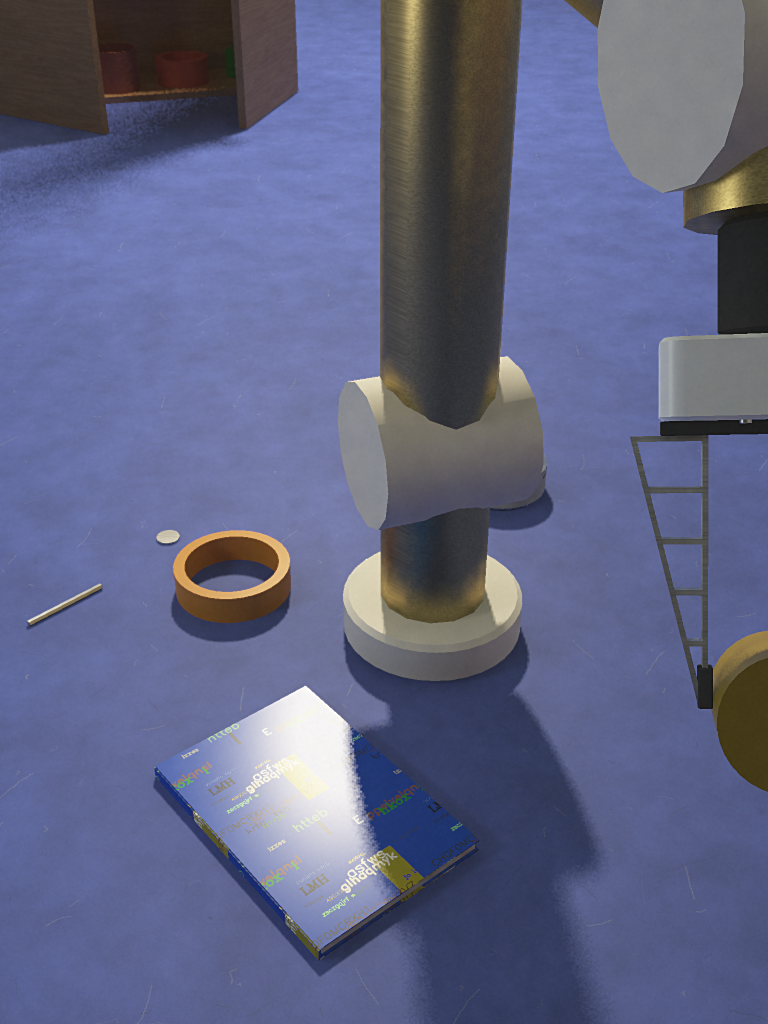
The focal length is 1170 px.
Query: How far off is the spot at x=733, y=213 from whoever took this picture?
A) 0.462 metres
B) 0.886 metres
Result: A
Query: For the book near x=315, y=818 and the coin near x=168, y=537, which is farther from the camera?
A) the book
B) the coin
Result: B
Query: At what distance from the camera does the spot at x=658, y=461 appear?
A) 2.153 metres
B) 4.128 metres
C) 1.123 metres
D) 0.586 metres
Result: C
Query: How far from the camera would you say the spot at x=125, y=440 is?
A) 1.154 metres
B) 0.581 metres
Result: A
